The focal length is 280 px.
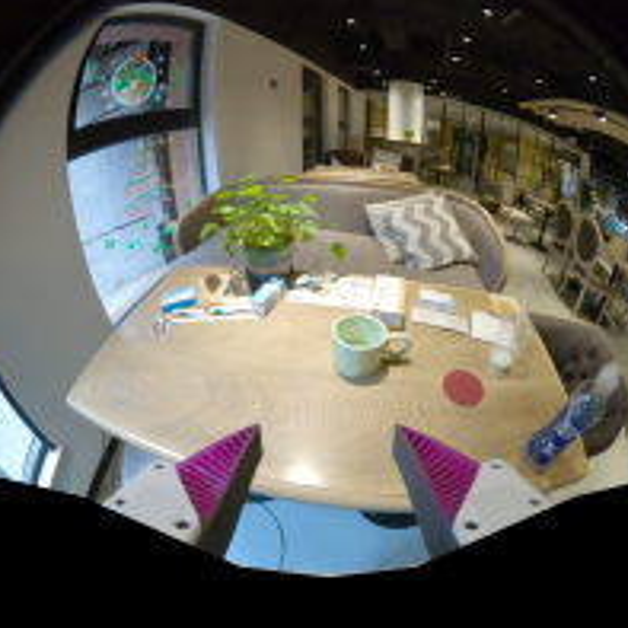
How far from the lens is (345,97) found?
442.8cm

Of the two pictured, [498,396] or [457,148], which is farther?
[457,148]

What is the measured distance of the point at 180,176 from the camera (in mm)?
1556

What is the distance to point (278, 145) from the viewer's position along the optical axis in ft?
8.646

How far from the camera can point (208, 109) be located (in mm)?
1477

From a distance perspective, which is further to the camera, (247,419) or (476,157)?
(476,157)

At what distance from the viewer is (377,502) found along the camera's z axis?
322 millimetres

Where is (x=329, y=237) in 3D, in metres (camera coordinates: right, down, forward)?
(0.090, -0.451, 1.596)

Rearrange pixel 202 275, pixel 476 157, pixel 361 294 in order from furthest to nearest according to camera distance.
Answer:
pixel 476 157, pixel 202 275, pixel 361 294

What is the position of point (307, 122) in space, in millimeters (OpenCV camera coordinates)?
(-152, -3113, 3740)

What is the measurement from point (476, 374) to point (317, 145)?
15.818 ft

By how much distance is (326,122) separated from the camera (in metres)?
3.946

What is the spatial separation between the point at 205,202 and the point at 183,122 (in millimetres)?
665

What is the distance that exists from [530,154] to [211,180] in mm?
6548

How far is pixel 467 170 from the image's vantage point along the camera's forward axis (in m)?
4.845

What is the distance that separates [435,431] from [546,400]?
0.301 metres

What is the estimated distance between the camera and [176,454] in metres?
0.381

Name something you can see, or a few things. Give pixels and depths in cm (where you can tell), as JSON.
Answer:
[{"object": "leafy green plant", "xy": [266, 218], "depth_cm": 66.4}, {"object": "patterned cushion", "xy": [422, 227], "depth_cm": 132.1}, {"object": "window decal", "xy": [132, 84]}, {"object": "light wooden table", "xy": [259, 400], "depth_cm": 47.8}, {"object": "small red coaster", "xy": [463, 387], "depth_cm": 47.9}, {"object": "mug", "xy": [358, 345]}]
